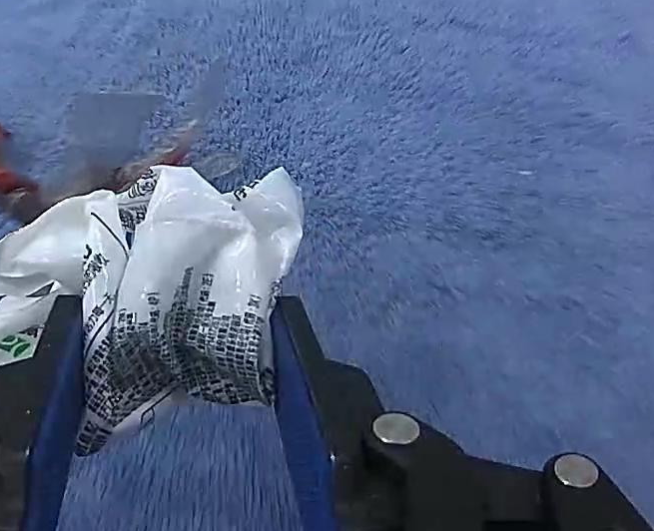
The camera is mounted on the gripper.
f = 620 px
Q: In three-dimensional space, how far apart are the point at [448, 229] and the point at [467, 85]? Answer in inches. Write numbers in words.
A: three inches
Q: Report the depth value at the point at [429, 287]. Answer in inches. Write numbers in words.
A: eight inches
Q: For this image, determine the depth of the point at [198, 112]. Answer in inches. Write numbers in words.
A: eleven inches
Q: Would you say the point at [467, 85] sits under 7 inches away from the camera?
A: no
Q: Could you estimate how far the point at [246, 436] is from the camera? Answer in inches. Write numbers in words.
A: seven inches
